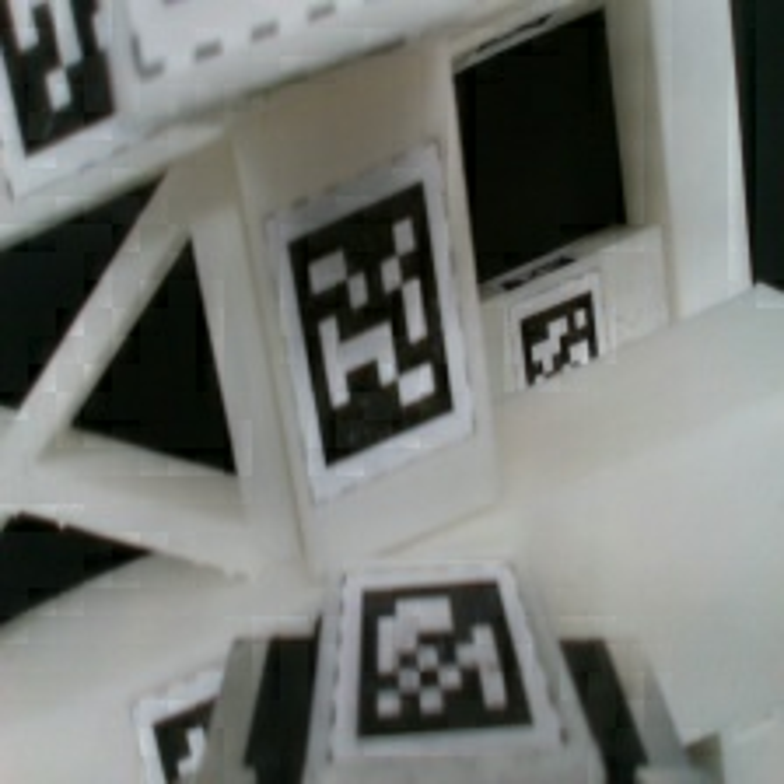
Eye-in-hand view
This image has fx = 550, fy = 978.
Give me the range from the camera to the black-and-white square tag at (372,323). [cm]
Looks like 8.0 cm.
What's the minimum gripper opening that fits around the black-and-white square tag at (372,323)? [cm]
I'd say 2.4 cm.
